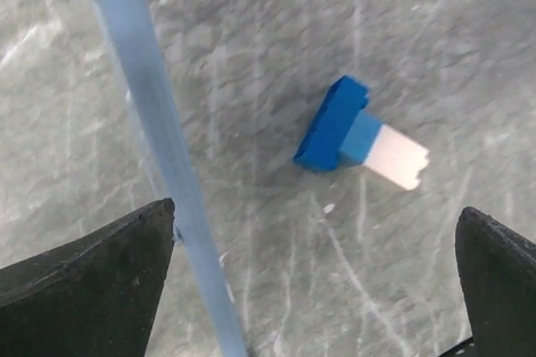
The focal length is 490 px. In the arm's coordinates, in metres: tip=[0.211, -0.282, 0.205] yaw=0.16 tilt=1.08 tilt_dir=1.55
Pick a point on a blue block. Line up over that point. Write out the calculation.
Blue block: at (344, 104)
Where the gripper would land: (230, 224)
Offset right in the picture: about 0.066 m
Offset up in the picture: about 0.080 m
Picture right, in the arm's axes = (cos(yaw), sin(yaw)) = (cos(0.16), sin(0.16)) = (0.987, 0.159)
Picture up, in the arm's axes = (-sin(yaw), cos(yaw)) = (-0.159, 0.987)
Move = offset right * picture right + offset up * picture up = 0.066 * (0.987, 0.159) + 0.080 * (-0.159, 0.987) = (0.052, 0.089) m
Target = tip + move = (0.211, -0.282) + (0.052, 0.089) = (0.263, -0.193) m
Length of the move = sqrt(0.052^2 + 0.089^2) = 0.103 m
Lined up to begin with (within 0.02 m)? 0.103 >= 0.02, so no
